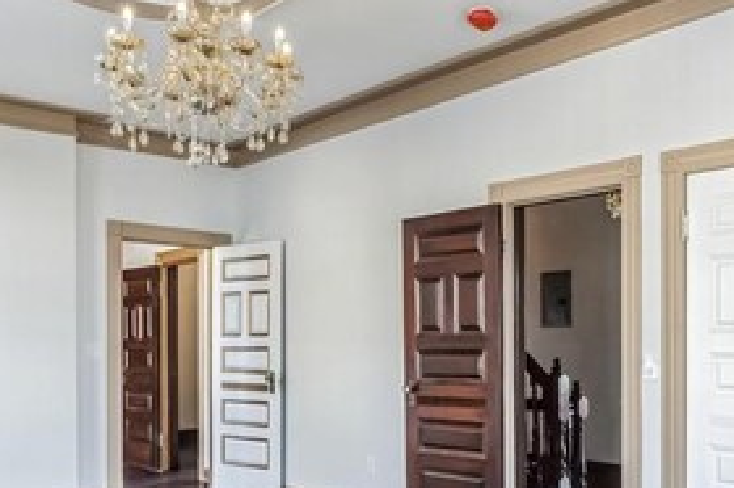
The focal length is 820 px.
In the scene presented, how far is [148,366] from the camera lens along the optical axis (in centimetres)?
878

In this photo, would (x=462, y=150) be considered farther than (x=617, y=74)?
Yes

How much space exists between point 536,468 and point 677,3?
3.37 m

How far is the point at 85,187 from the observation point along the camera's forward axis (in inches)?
270

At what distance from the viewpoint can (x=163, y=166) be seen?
23.8 feet

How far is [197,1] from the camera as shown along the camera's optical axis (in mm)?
4238

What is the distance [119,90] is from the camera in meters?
3.68

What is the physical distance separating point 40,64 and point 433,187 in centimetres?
251

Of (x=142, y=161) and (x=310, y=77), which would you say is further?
(x=142, y=161)

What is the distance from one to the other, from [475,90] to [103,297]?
11.3ft

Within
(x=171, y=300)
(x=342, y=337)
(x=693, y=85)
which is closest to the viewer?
(x=693, y=85)

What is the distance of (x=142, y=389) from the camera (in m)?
8.83

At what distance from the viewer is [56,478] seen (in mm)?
6241

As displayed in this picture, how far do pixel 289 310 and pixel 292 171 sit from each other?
1125mm

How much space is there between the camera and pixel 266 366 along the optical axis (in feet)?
22.3

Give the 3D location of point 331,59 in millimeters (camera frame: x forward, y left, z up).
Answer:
(5216, 186, 1093)

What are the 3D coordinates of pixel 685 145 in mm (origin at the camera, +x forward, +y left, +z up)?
(3923, -1558, 476)

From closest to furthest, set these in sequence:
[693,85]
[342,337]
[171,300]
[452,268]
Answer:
1. [693,85]
2. [452,268]
3. [342,337]
4. [171,300]

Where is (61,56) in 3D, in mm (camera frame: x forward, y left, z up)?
(5335, 1776, 1076)

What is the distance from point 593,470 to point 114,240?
484 cm

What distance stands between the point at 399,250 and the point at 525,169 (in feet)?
4.04

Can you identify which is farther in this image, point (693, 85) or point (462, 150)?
point (462, 150)

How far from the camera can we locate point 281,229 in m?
6.95
